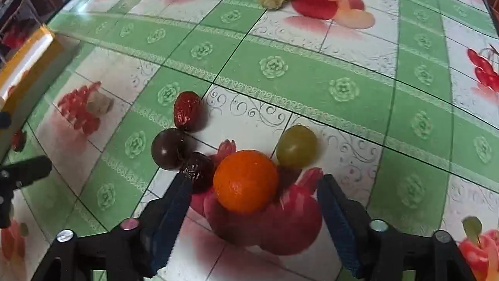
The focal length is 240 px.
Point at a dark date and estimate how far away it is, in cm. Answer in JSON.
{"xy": [198, 165], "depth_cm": 13.5}
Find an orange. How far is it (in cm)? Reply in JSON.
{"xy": [245, 181], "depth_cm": 11.3}
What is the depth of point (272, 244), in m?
0.121
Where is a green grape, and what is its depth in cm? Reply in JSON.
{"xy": [296, 147], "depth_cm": 12.9}
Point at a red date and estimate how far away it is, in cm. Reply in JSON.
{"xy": [187, 111], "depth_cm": 15.5}
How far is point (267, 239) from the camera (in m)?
0.123
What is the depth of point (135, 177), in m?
0.153
